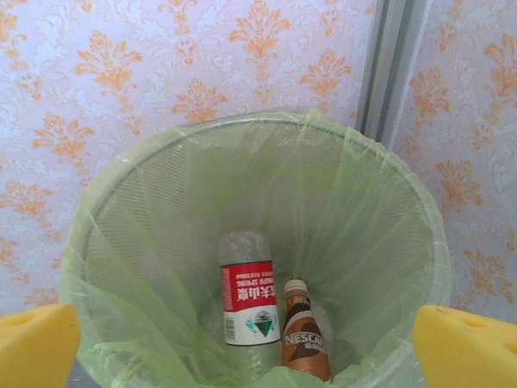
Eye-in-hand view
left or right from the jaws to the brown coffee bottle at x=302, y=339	right
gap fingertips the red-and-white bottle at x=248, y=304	30 cm
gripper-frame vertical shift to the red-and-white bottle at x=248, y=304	down by 20 cm
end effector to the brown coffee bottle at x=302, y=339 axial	21 cm
